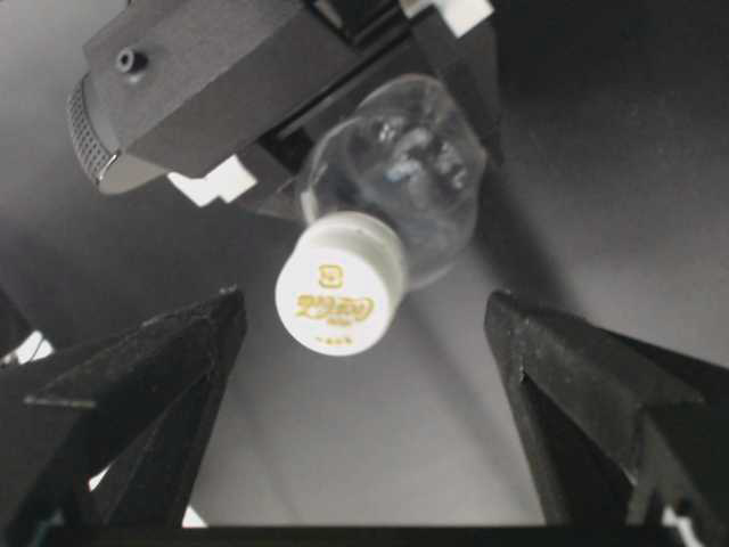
The distance between the lens and the point at <706, 284> is 13.8 inches.
Subtracting the depth of the bottle cap at <338, 286> from that of the point at <338, 513> gives 11.3 inches.
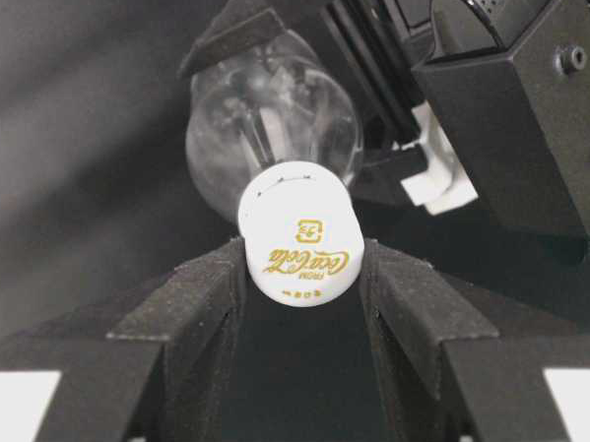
The distance between the lens and the cap at <300, 235> is 6.2 inches.
Subtracting the depth of the point at <323, 194> from that of the point at <89, 221> gives 7.5 inches.
